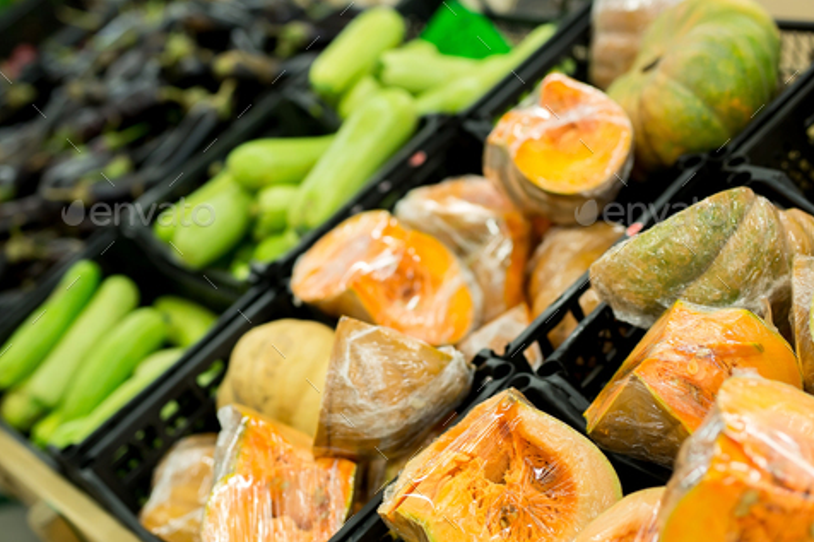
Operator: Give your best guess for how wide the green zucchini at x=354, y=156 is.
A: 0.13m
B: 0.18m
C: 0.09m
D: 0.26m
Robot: C
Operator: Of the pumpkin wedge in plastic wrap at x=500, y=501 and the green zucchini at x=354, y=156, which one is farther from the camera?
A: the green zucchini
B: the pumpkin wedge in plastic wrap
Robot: A
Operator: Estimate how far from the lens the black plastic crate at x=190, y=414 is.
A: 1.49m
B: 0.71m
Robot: A
